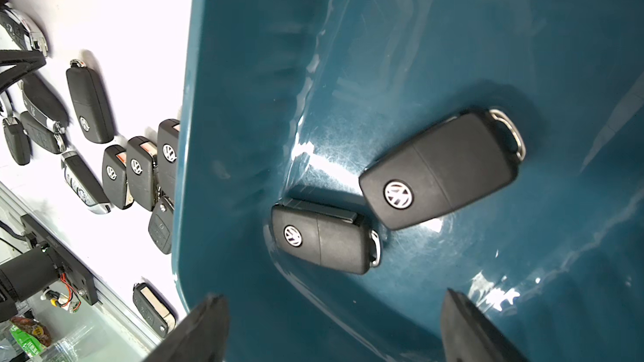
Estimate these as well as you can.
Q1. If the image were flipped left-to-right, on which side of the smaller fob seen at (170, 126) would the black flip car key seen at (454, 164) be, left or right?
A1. left

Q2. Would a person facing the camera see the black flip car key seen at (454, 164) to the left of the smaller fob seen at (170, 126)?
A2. yes

